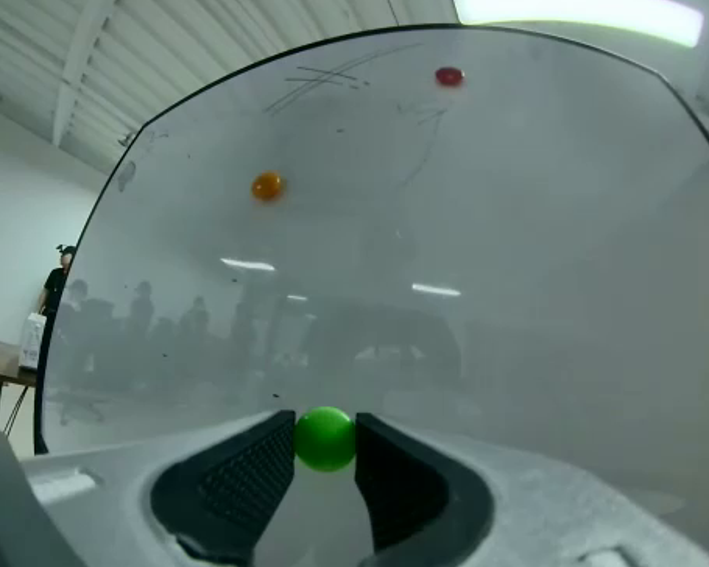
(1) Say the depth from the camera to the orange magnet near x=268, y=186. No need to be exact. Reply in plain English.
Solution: Maybe 0.19 m.
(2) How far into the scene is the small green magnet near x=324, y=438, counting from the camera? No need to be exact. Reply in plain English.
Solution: The depth is 0.09 m.
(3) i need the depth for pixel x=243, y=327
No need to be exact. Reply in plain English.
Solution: 0.15 m.
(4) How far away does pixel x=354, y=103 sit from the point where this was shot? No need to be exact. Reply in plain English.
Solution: Around 0.21 m.
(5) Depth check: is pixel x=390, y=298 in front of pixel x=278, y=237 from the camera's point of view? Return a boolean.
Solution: True
